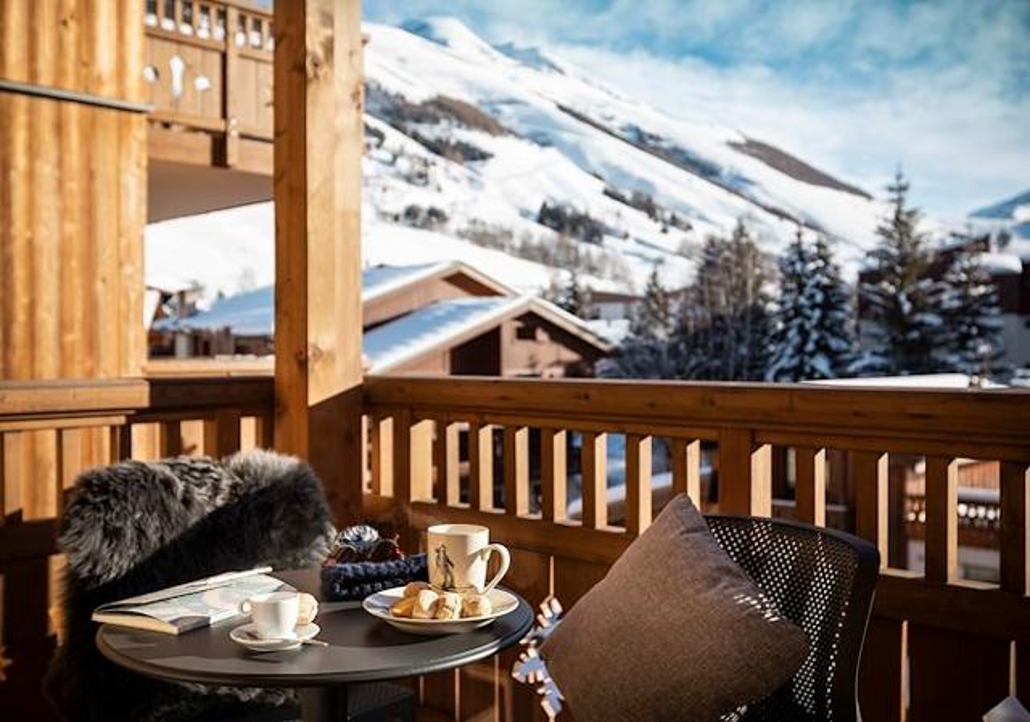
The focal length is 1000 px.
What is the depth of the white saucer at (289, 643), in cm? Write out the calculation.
Endpoints: (229, 633), (319, 632)
Actual size ≈ 12.8 cm
Size in the image = √((319 - 229)² + (633 - 632)²) = 90 px
Distance from the camera = focal length · actual size / size in the image = 1000 · 12.8 / 90 = 142.2 cm
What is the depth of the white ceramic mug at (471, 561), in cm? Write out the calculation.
Endpoints: (427, 558), (510, 558)
Actual size ≈ 13.4 cm
Size in the image = 510 - 427 = 83 px
Distance from the camera = focal length · actual size / size in the image = 1000 · 13.4 / 83 = 161.4 cm
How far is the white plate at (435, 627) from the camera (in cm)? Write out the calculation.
Endpoints: (361, 604), (519, 606)
Actual size ≈ 24.1 cm
Size in the image = √((519 - 361)² + (606 - 604)²) = 158 px
Distance from the camera = focal length · actual size / size in the image = 1000 · 24.1 / 158 = 152.5 cm
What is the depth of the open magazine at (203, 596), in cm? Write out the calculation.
Endpoints: (103, 623), (278, 578)
Actual size ≈ 29.4 cm
Size in the image = √((278 - 103)² + (623 - 578)²) = 181 px
Distance from the camera = focal length · actual size / size in the image = 1000 · 29.4 / 181 = 162.4 cm
